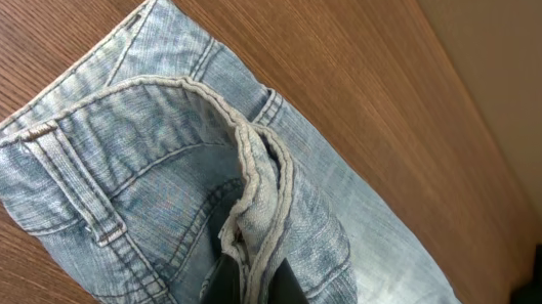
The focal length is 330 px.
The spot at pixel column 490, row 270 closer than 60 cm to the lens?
yes
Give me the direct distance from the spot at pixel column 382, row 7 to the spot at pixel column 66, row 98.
31.3 cm
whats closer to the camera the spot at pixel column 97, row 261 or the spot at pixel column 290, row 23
the spot at pixel column 97, row 261
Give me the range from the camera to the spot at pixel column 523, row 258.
54.0 cm
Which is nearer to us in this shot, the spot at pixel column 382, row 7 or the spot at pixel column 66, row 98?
the spot at pixel column 66, row 98
